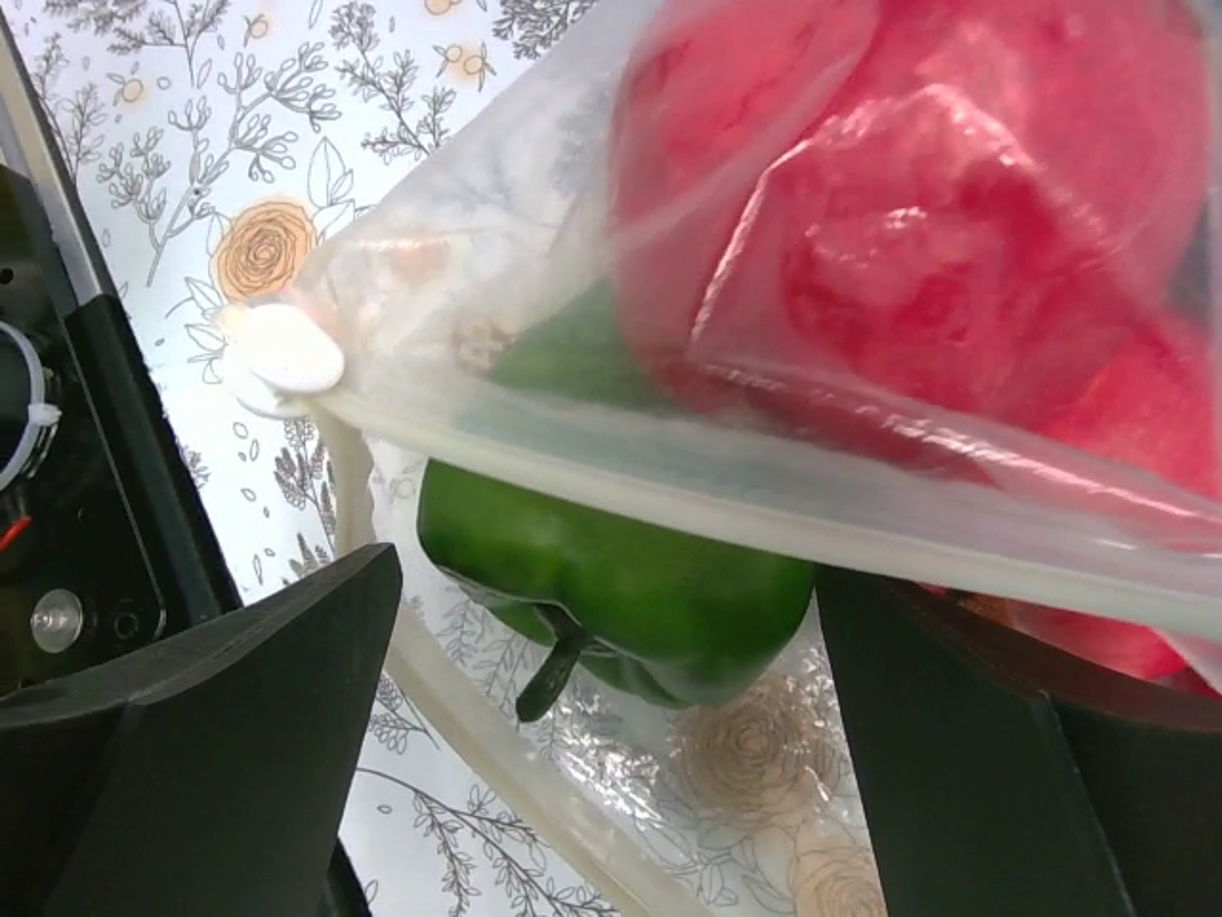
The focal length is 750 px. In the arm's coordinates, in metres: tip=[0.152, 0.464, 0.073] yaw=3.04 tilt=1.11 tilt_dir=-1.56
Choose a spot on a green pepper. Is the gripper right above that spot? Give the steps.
Green pepper: at (673, 616)
Going straight down, the gripper lands at: (604, 563)
Error right in the picture: about 0.015 m
Error up in the picture: about -0.011 m
Picture right, in the arm's axes = (cos(yaw), sin(yaw)) = (cos(3.04), sin(3.04)) = (-0.995, 0.101)
Picture up, in the arm's axes = (-sin(yaw), cos(yaw)) = (-0.101, -0.995)
Move = error right * picture right + error up * picture up = 0.015 * (-0.995, 0.101) + (-0.011) * (-0.101, -0.995) = (-0.014, 0.012) m
Target = tip + move = (0.152, 0.464) + (-0.014, 0.012) = (0.138, 0.476) m
Length of the move = sqrt((-0.014)^2 + 0.012^2) = 0.018 m
Lined up (within 0.02 m)? 0.018 < 0.02, so yes
